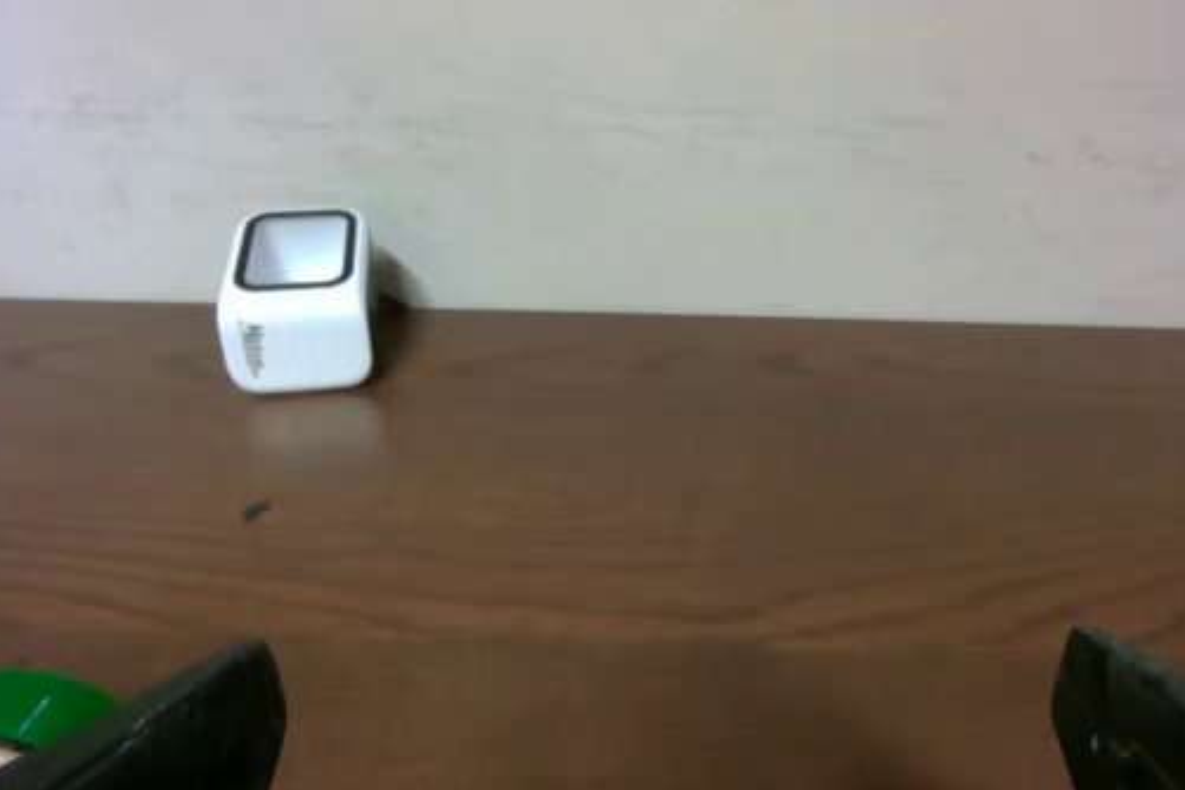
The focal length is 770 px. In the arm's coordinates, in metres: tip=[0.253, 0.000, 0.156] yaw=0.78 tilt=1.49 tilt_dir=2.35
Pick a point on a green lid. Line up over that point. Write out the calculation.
Green lid: at (17, 706)
Going straight down, the gripper lands: below the picture
Error right in the picture ≈ -0.177 m
Error up in the picture ≈ 0.077 m
Picture right, in the arm's axes = (cos(yaw), sin(yaw)) = (cos(0.78), sin(0.78)) = (0.711, 0.703)
Picture up, in the arm's axes = (-sin(yaw), cos(yaw)) = (-0.703, 0.711)
Move = error right × picture right + error up × picture up = -0.177 × (0.711, 0.703) + 0.077 × (-0.703, 0.711) = (-0.180, -0.070) m
Goal = tip + move = (0.253, 0.000) + (-0.180, -0.070) = (0.073, -0.070) m
Length of the move = √((-0.180)² + (-0.070)²) = 0.193 m
Lined up already (within 0.02 m)? 0.193 ≥ 0.02, so no
